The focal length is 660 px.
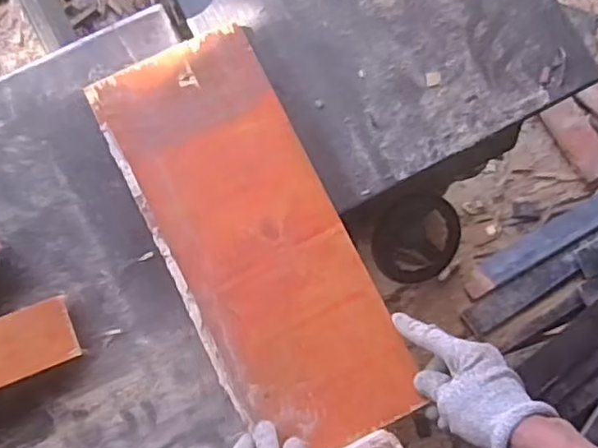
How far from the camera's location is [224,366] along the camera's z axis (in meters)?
0.664

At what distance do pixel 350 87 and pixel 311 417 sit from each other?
13.89 inches

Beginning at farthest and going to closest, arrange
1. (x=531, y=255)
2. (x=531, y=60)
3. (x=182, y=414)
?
(x=531, y=255)
(x=531, y=60)
(x=182, y=414)

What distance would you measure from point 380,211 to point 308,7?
26.5cm

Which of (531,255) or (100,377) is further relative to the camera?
(531,255)

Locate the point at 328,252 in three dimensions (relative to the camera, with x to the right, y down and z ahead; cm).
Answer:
(3.1, 3.0, 68.6)

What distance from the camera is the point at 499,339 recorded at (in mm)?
1473

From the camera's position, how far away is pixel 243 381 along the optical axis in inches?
26.11

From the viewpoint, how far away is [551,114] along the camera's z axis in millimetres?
1519

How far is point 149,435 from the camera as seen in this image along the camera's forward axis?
2.181 feet

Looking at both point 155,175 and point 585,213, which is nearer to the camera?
point 155,175

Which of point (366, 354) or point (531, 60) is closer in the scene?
point (366, 354)

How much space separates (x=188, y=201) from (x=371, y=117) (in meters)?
0.219

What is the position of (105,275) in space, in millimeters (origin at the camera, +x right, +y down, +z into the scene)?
(-201, 54, 684)

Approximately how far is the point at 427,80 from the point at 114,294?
16.00 inches

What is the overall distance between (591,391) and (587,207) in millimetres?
411

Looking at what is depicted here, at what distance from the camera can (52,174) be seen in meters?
0.701

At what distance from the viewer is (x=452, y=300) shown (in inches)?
56.93

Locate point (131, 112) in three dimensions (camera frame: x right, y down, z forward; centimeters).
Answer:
(-17.7, -11.8, 69.7)

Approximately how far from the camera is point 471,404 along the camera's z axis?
58.5 centimetres

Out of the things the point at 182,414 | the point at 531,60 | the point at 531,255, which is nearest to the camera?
the point at 182,414

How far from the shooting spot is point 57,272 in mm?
683

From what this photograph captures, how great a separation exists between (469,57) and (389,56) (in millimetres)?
89
